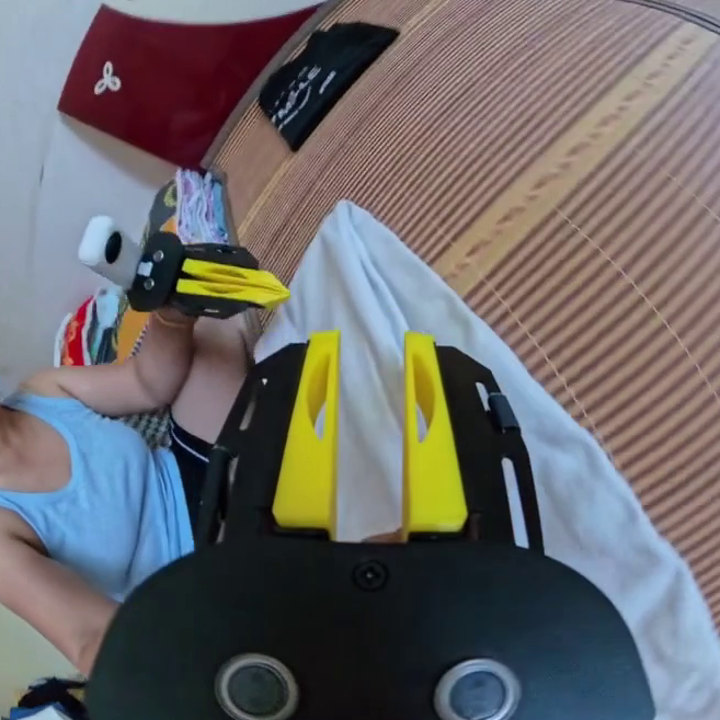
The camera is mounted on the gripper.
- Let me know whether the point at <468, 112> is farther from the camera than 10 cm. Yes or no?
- Yes.
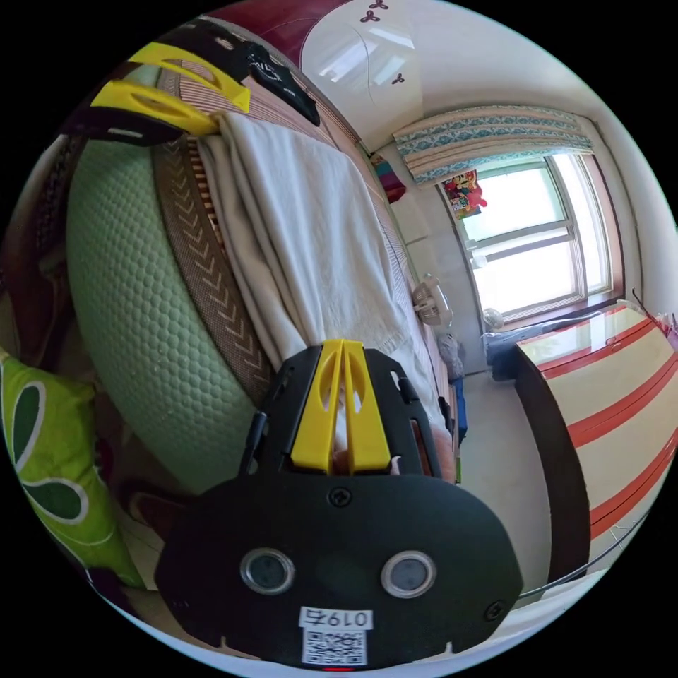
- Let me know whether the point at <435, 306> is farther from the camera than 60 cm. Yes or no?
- Yes.
